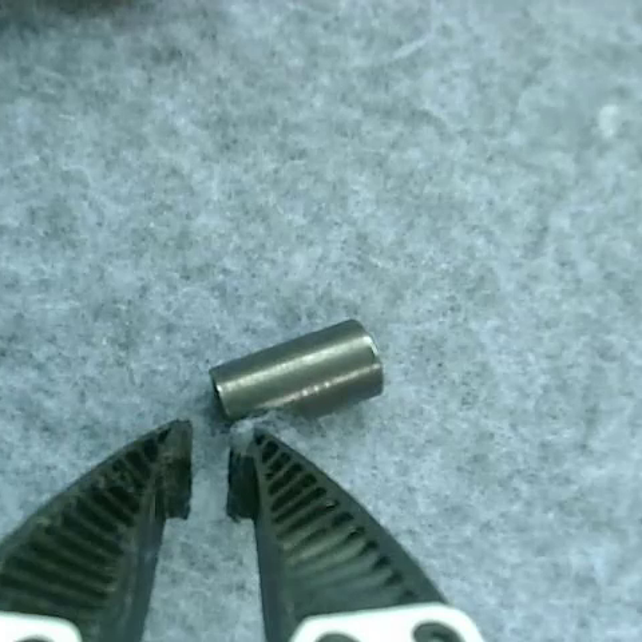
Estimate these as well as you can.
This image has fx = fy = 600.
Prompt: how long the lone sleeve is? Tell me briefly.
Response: Looks like 3.5 cm.

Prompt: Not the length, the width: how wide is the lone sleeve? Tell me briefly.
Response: I'd say 1.7 cm.

